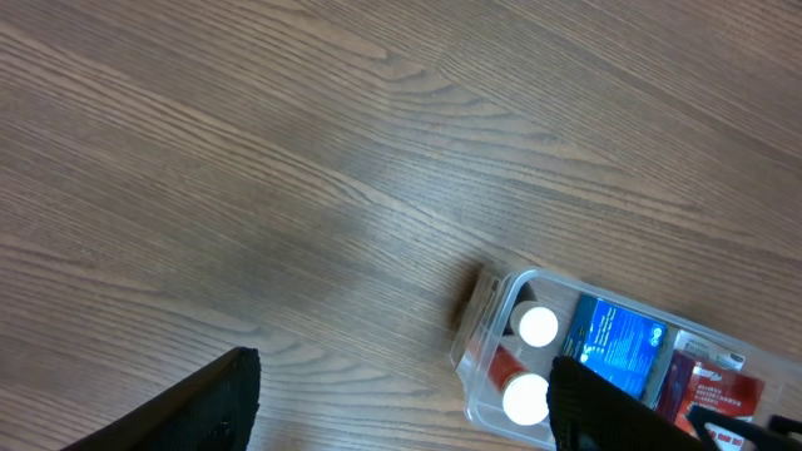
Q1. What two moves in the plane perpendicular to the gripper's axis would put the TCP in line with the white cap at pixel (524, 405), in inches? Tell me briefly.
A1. Move 3.2 inches right and 6.0 inches down.

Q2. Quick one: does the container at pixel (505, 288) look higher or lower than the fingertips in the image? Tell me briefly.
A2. In the image, the container at pixel (505, 288) appears higher than the fingertips.

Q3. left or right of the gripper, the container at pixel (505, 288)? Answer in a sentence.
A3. To reach the container at pixel (505, 288), the hand has to go right.

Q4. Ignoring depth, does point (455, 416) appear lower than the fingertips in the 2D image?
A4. Yes.

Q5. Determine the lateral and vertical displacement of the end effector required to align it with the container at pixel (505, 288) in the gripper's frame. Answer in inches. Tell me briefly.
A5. Move the gripper 3.1 inches right and 4.3 inches down.

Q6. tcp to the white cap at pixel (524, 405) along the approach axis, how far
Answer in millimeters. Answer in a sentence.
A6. Along the tool axis, the white cap at pixel (524, 405) sits beyond the tool tip by 119 millimeters.

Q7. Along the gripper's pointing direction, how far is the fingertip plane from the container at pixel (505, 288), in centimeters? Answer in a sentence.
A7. In the gripper's forward direction, the gap from the tips to the container at pixel (505, 288) measures 18.9 centimeters.

